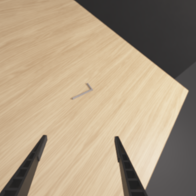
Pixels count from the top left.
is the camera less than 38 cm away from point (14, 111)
Yes.
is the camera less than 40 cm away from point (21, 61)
Yes.
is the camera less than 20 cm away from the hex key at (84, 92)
No.
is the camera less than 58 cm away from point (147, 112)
Yes.
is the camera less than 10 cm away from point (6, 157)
No.
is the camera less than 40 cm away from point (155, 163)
Yes.
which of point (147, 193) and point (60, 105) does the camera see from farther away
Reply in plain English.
Farther: point (147, 193)
